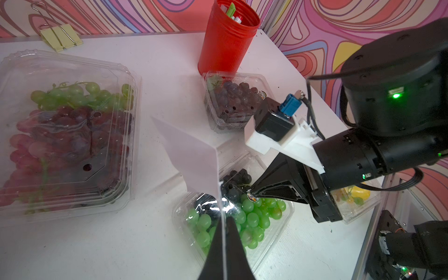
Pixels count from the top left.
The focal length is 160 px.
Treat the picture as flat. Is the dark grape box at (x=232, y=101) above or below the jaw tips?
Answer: Above
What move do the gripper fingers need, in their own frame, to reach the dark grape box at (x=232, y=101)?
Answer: Right: 1.7 cm, up: 0.3 cm, forward: 25.9 cm
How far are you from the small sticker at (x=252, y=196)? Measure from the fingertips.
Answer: Around 17.2 cm
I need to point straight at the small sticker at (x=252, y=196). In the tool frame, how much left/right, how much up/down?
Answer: Right: 4.5 cm, down: 10.9 cm
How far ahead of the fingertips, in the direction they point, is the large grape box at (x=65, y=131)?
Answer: Around 11.7 cm
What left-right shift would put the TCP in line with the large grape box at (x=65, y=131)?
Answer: Left: 20.1 cm
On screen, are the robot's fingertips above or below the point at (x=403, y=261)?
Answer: Above
